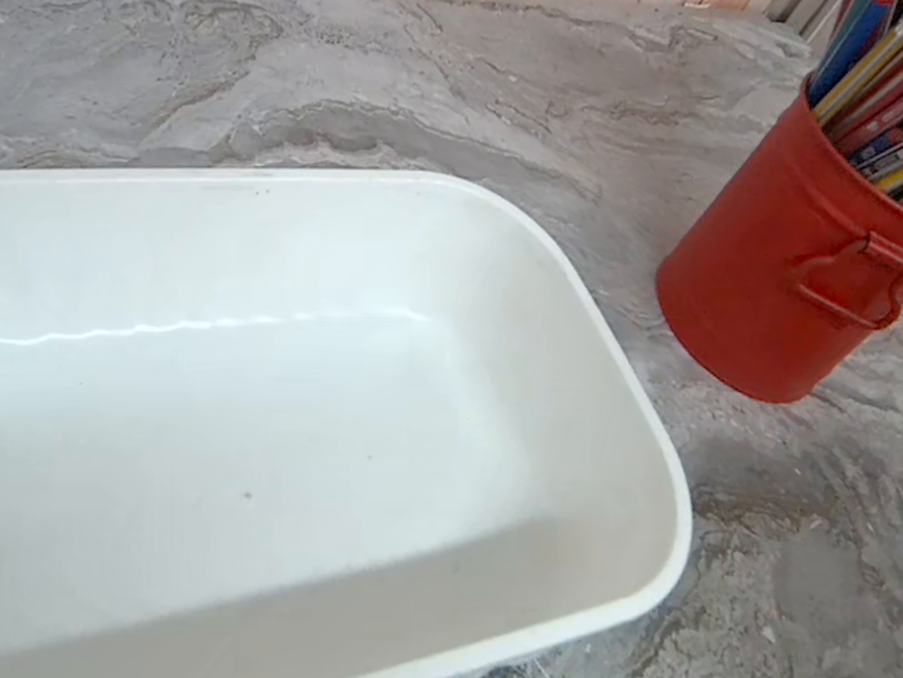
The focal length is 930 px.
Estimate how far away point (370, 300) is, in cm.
35.3
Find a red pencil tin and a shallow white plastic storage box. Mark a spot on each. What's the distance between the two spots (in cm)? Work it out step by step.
Red pencil tin: at (808, 257), depth ≈ 37.7 cm
Shallow white plastic storage box: at (236, 459), depth ≈ 31.0 cm
Difference across the image ≈ 23.0 cm
Depth difference = 37.7 - 31.0 = 6.7 cm
Straight-line distance = sqrt(difference across the image^2 + depth difference^2) = sqrt(23.0^2 + 6.7^2) = 24.0 cm
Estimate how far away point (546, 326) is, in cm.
33.4
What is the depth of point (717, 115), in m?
0.587
